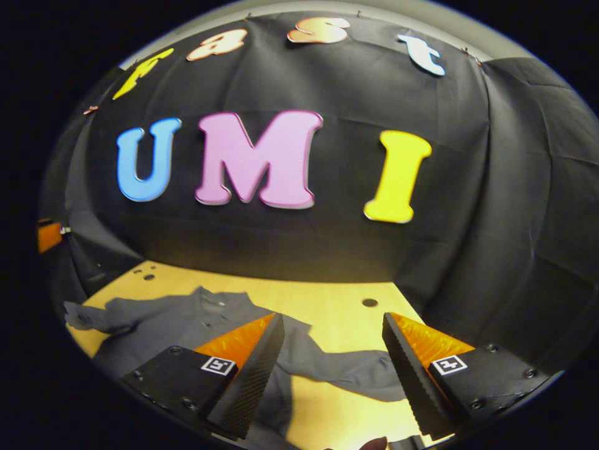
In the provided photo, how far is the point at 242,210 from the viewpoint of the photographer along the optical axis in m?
0.549

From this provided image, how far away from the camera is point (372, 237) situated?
56.1cm

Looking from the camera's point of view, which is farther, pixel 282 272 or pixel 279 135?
pixel 282 272

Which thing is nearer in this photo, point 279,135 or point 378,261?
point 279,135

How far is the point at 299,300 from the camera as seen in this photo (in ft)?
1.814

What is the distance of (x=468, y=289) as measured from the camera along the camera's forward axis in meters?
0.438

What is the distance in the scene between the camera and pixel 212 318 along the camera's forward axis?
43.8cm

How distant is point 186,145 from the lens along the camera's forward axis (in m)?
0.476

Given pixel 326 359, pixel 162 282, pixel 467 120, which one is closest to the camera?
pixel 326 359

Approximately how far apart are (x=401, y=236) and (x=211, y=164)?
1.988 ft

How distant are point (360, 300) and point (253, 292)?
0.334m

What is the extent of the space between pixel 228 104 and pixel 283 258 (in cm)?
54.7

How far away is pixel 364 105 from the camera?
422 millimetres

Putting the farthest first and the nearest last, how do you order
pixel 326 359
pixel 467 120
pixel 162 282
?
pixel 162 282 → pixel 467 120 → pixel 326 359

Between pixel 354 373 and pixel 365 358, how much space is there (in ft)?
0.173

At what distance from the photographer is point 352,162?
0.480m

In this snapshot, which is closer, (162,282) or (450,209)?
(450,209)

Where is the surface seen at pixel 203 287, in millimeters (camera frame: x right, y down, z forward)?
(-329, 229, 590)

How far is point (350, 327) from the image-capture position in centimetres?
42.7

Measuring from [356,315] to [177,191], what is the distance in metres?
0.662

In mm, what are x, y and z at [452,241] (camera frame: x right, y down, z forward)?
(514, 62, 535)

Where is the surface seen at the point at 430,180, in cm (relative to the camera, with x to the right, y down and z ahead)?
(37.5, -15.1, 48.1)

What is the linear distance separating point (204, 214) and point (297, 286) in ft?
1.289
